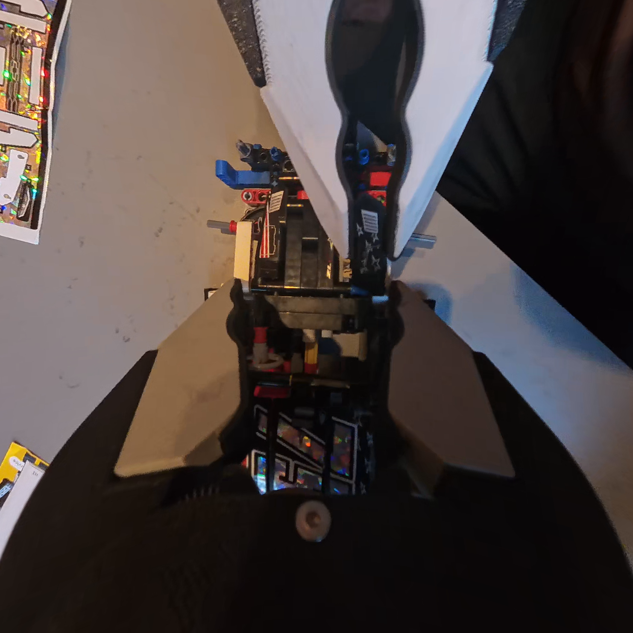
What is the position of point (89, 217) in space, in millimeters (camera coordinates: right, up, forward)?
(-153, 67, 204)

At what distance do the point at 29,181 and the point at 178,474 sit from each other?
0.251 metres

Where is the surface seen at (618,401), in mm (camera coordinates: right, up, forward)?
(184, -52, 186)

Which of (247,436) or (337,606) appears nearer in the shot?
(337,606)

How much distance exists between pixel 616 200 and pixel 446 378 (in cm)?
27.3

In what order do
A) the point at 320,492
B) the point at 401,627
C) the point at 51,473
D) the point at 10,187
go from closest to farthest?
the point at 401,627 → the point at 51,473 → the point at 320,492 → the point at 10,187

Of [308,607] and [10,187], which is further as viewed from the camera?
[10,187]

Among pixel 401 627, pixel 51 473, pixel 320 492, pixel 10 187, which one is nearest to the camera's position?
pixel 401 627

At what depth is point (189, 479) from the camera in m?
0.064

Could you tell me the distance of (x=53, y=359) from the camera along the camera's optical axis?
22.0 centimetres

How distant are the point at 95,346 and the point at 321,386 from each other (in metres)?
0.179

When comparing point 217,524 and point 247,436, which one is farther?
point 247,436

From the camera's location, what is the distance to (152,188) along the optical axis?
19.8cm

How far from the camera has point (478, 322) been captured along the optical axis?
0.618 ft

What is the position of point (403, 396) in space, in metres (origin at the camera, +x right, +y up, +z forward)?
(0.022, -0.020, 0.077)

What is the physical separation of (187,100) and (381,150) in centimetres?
12.6

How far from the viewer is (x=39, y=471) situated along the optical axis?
23.3cm

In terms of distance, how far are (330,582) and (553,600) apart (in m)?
0.031

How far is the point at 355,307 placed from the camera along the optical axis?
14.5 cm

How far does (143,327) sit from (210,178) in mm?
111

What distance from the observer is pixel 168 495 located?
58 mm

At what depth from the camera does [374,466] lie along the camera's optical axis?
0.133 m

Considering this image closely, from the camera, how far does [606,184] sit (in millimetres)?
233
